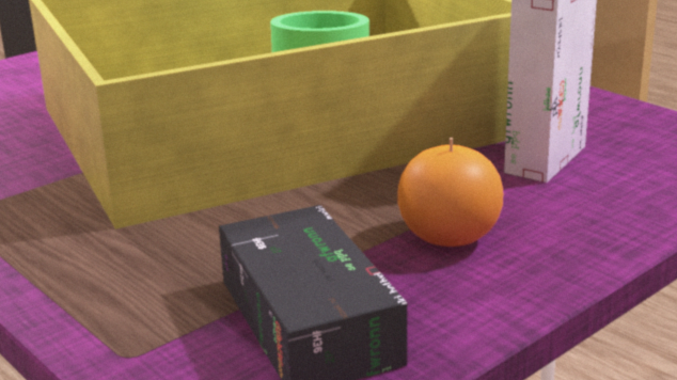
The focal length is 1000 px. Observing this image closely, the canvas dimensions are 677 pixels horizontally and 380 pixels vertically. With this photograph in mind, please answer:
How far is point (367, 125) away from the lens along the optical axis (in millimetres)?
855

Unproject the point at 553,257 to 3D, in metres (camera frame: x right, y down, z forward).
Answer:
(0.158, 0.050, 0.731)

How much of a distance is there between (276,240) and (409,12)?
0.504m

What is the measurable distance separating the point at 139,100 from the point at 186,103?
37 millimetres

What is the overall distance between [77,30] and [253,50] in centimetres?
19.4

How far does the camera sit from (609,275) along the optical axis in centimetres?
70.6

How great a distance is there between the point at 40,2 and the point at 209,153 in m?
0.286

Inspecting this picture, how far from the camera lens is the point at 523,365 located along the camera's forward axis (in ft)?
2.099

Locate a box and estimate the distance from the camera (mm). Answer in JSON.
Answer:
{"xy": [313, 299], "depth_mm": 602}

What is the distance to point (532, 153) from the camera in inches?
33.10

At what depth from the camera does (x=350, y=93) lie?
83.6 centimetres

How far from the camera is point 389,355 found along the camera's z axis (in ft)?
1.992

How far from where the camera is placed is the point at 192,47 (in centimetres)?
107.2

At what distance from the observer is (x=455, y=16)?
101.2cm

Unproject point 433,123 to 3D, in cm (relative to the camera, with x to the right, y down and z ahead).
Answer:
(8.4, -5.9, 88.4)
